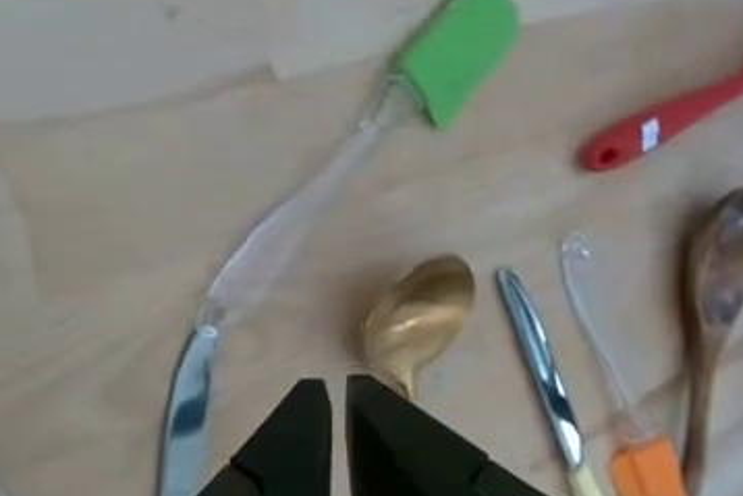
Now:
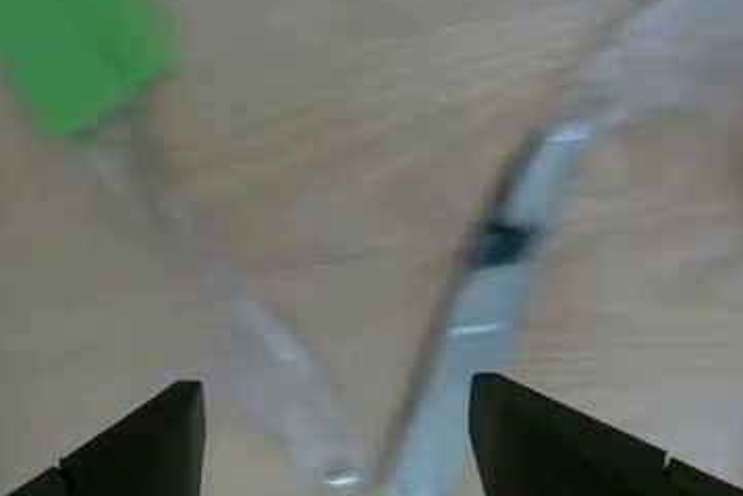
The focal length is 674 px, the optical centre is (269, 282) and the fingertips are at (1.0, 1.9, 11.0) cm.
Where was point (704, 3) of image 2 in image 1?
[261, 244]
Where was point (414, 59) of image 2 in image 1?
[97, 306]
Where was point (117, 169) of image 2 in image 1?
out of view
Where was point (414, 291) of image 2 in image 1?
[136, 460]
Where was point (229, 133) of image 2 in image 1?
out of view
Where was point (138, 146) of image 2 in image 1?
out of view
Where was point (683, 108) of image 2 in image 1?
[271, 303]
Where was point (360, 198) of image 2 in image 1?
[81, 404]
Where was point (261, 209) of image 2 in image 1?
[8, 426]
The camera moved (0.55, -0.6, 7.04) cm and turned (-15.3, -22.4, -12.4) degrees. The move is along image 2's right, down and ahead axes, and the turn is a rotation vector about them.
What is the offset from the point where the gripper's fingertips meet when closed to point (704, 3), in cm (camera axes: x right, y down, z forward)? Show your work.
In image 1: (261, 244)
Lens distortion: small
Without the rotation = (261, 244) rotated by (15.3, 22.4, 12.4) degrees = (576, 75)
Disparity in x = 576 - 704 = -128 px
Pixels from centre = 576 - 269 = 307 px
Depth = (focal length * move right - pixels from centre * move ahead) / disparity = (674 * 0.55 - 307 * 7.04) / (-128) = (370.7 - 2161.28) / (-128) = -1790.58 / (-128) = 14.0 cm
Right of the camera: about 9.2 cm
Down from the camera: about -5.9 cm
From the fingertips = (right, down, depth) - fingertips = (9.2, -5.9, 14.0) - (1.0, 1.9, 11.0) = (8.2, -7.8, 3.0) cm
If I closed now, would that point be between the fingertips? no
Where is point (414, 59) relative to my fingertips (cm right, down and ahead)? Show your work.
In image 1: (97, 306)
Lens distortion: small
Without the rotation = (97, 306) rotated by (15.3, 22.4, 12.4) degrees = (382, 114)
Disparity in y = 114 - 59 = 55 px
Pixels from centre = 114 - 282 = -168 px
Depth = (focal length * move down - pixels from centre * move ahead) / disparity = (674 * (-0.6) - (-168) * 7.04) / 55 = (-404.4 - (-1182.72)) / 55 = 778.32 / 55 = 14.2 cm
Right of the camera = (x - centre x) * depth / focal length = (414 - 269) * 14.2 / 674 = 3.1 cm
Down from the camera = (y - centre y) * depth / focal length = (59 - 282) * 14.2 / 674 = -4.7 cm
From the fingertips = (right, down, depth) - fingertips = (3.1, -4.7, 14.2) - (1.0, 1.9, 11.0) = (2.1, -6.6, 3.2) cm
If I closed now, would that point be between the fingertips? no
